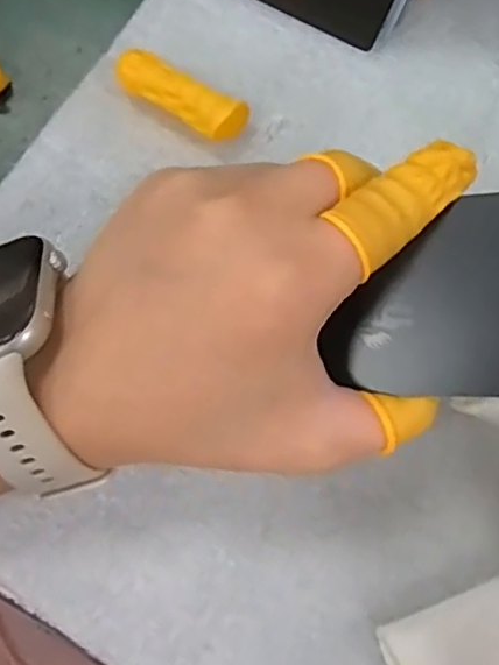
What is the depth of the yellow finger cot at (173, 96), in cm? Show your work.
Edge pixels: (114, 63), (243, 131)
Actual size ≈ 5.5 cm
Size in the image = sqrt((243 - 114)^2 + (131 - 63)^2) = 146 px
Focal length ≈ 690 px
Distance from the camera = focal length * actual size / size in the image = 690 * 5.5 / 146 = 26.0 cm
